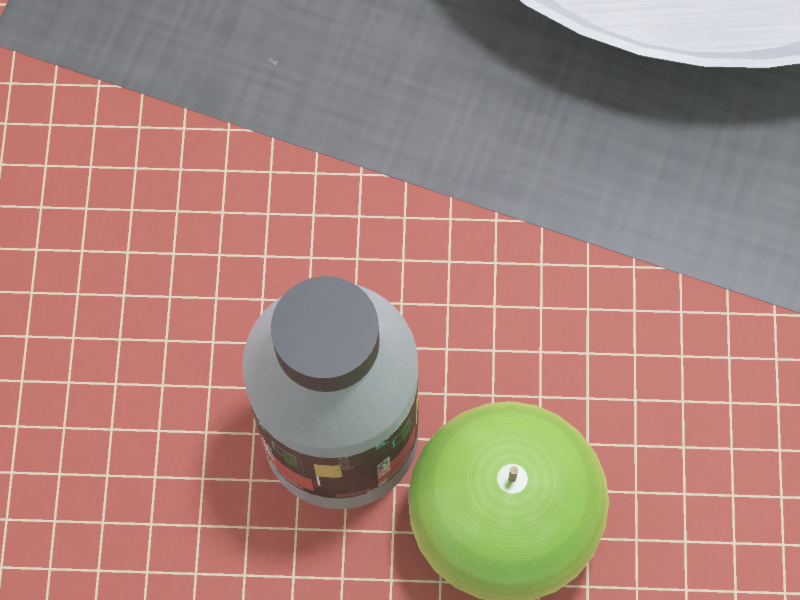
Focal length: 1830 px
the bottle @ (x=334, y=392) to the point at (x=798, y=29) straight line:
24.5 cm
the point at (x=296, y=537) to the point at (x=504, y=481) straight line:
8.7 cm
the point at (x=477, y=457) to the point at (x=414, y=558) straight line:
6.2 cm
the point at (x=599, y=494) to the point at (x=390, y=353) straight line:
8.3 cm
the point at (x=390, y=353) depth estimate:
52.5 cm
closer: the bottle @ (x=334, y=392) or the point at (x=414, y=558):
The bottle @ (x=334, y=392)
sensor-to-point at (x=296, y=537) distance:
59.7 cm
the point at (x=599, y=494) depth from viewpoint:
55.6 cm
